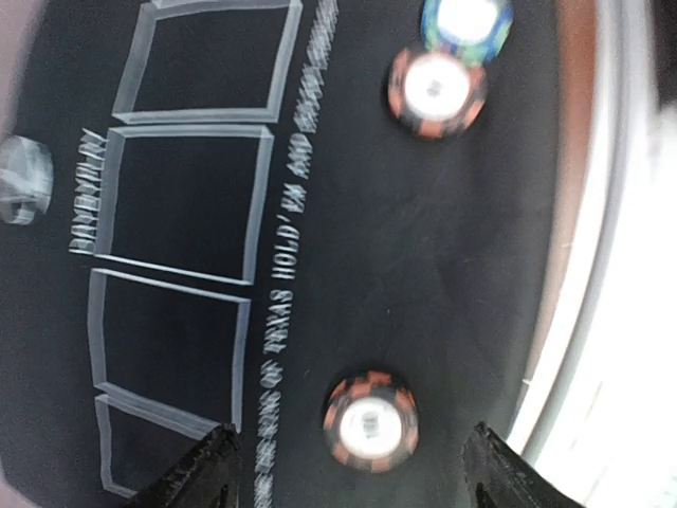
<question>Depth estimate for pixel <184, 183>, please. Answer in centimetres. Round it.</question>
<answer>16 cm</answer>
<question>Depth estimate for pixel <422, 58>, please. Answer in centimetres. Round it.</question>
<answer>13 cm</answer>
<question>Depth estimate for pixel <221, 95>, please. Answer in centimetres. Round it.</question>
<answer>15 cm</answer>
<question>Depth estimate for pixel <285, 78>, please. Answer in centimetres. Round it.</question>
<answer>15 cm</answer>
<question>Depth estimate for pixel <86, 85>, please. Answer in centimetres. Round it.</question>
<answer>16 cm</answer>
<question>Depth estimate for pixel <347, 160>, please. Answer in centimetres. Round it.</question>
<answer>14 cm</answer>
